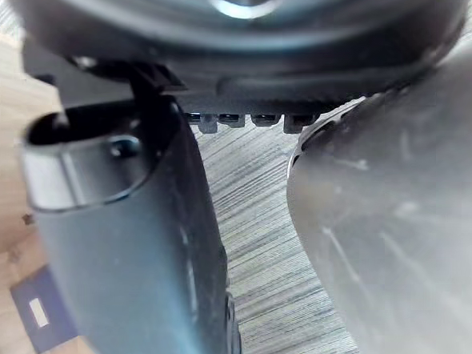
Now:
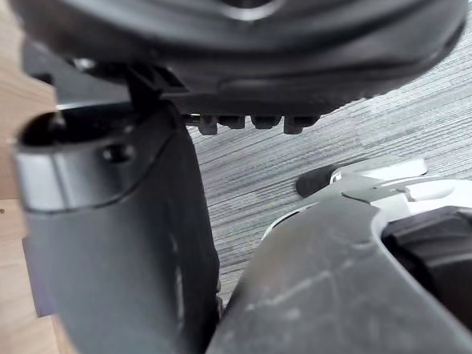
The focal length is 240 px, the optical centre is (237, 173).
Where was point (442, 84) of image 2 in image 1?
hidden
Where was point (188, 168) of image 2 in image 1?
on the gripper
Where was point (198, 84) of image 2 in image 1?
on the gripper
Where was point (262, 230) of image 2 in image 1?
hidden
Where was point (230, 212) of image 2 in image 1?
hidden
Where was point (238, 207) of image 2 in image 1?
hidden
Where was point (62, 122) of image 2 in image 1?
on the gripper
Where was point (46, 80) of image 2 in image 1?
on the gripper
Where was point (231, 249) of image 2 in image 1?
hidden
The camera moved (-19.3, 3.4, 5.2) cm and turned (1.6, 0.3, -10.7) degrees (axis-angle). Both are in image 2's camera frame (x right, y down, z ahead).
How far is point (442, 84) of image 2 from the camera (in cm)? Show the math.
Same point in image 1: hidden, so can't triangulate
Estimated depth: about 51.1 cm
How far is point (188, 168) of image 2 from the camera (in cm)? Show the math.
Same point in image 1: it moves with the camera, so can't triangulate
Estimated depth: about 6.5 cm
